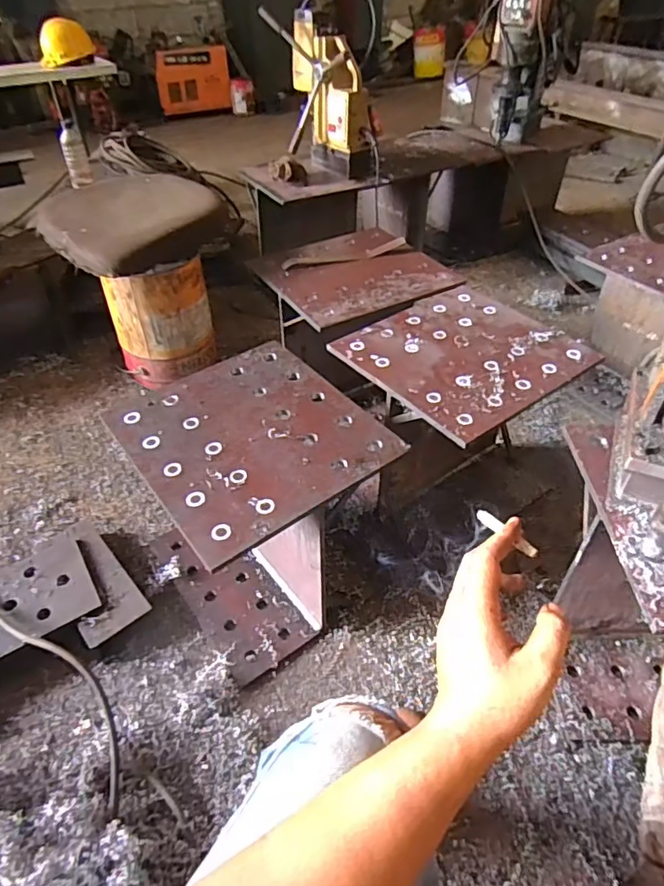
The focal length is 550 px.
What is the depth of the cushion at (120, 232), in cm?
140.1
